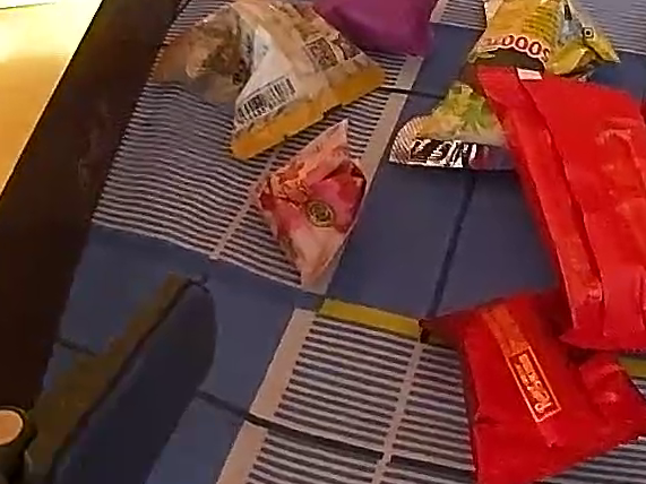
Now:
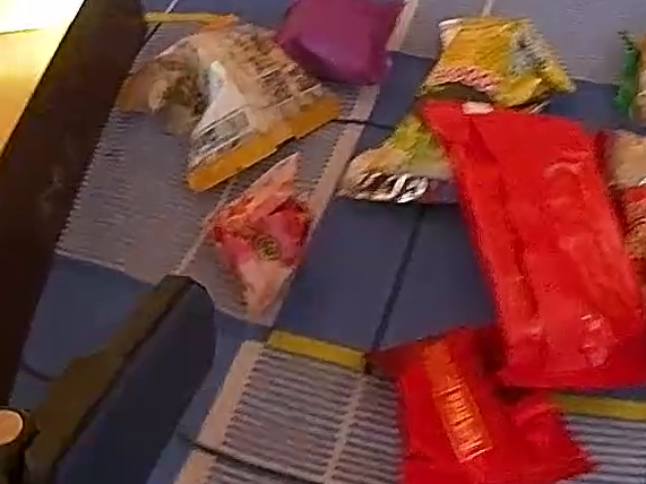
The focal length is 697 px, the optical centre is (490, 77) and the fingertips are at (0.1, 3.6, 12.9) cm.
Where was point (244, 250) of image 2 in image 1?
[295, 216]
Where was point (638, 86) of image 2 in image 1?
out of view
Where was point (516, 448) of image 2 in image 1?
[586, 410]
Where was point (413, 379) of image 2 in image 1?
[476, 343]
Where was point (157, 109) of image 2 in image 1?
[196, 77]
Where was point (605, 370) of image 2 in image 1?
out of view
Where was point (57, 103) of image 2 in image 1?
[92, 73]
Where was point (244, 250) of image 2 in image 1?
[296, 216]
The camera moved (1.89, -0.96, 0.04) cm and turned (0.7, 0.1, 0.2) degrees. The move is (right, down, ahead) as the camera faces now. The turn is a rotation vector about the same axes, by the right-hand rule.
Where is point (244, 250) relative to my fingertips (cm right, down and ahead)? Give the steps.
In image 1: (295, 216)
Lens distortion: too large to triangulate
Depth by eye ≈ 22.4 cm
Right of the camera ≈ -8.5 cm
Down from the camera ≈ 6.0 cm
Offset = (right, down, depth) − fingertips = (-8.5, 6.0, 22.4) − (0.1, 3.6, 12.9) = (-8.6, 2.4, 9.5) cm
Is that point where the fingertips would close? no
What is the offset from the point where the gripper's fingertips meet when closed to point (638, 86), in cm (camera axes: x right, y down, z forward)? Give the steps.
In image 1: out of view, so can't triangulate
Depth by eye ≈ 30.4 cm
Right of the camera = (x − centre x) × depth / focal length = (638 − 490) × 30.4 / 697 = 6.5 cm
Down from the camera = (y − centre y) × depth / focal length = (86 − 77) × 30.4 / 697 = 0.4 cm
Offset = (right, down, depth) − fingertips = (6.5, 0.4, 30.4) − (0.1, 3.6, 12.9) = (6.4, -3.2, 17.5) cm
Is that point where the fingertips would close? no
